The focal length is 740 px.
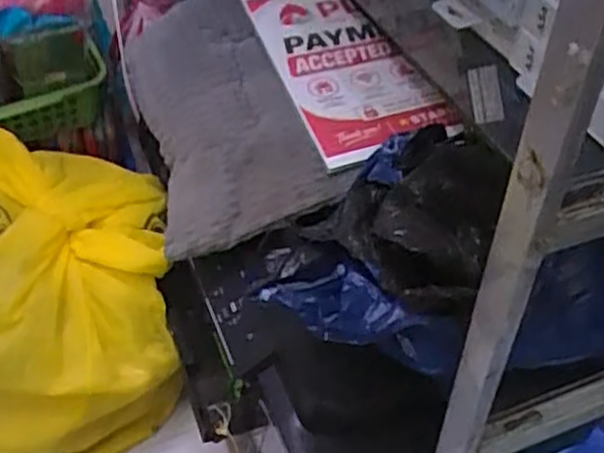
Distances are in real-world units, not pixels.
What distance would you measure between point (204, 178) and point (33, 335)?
23.8cm

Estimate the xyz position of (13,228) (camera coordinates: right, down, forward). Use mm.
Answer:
(-324, 3, 825)

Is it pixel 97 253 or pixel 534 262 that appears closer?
pixel 534 262

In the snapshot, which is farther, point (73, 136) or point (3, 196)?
point (73, 136)

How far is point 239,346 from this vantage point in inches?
27.44

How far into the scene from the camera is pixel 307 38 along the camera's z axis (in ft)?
2.753

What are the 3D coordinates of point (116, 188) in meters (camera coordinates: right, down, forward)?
(-0.219, -0.045, 0.867)

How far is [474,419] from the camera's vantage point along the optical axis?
48.7 centimetres

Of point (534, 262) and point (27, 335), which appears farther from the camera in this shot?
point (27, 335)

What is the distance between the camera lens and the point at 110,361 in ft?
2.560

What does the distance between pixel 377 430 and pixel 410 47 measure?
45.1 cm

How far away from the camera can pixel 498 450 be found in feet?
1.780

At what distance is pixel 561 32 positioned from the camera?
30.7 cm

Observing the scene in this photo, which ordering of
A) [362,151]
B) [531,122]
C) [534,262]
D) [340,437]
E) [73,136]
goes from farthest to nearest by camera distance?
[73,136] > [362,151] > [340,437] > [534,262] > [531,122]

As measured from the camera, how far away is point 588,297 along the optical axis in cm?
52.0

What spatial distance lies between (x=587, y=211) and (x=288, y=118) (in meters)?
0.395

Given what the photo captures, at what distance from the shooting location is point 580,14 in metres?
0.295

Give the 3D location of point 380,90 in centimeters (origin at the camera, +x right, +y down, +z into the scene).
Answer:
(8.4, -14.5, 78.3)

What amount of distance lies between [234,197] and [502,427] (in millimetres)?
337

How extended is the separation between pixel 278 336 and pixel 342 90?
27.3 cm

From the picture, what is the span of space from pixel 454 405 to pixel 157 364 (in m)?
0.411

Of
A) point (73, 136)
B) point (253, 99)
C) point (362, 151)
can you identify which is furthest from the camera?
point (73, 136)

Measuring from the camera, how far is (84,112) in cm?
96.9
